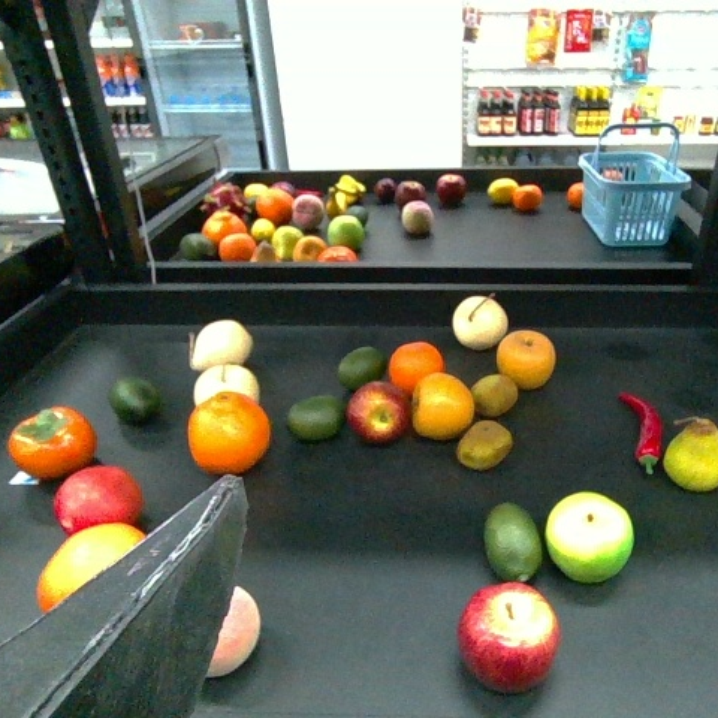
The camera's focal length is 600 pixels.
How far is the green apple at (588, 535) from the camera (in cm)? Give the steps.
Real size: about 8.6 cm
Endpoints: (556, 504), (622, 569)
Size in pixels = sqrt((622 - 556)^2 + (569 - 504)^2) = 93 px
Distance = focal length * real size / size in pixels = 600 * 8.6 / 93 = 55.5 cm
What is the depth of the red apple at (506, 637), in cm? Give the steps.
Real size: about 8.2 cm
Endpoints: (458, 637), (560, 637)
Size in pixels = 560 - 458 = 102 px
Distance = focal length * real size / size in pixels = 600 * 8.2 / 102 = 48.2 cm
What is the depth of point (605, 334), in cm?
102.5
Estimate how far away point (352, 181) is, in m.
1.84
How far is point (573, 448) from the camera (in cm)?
76.4
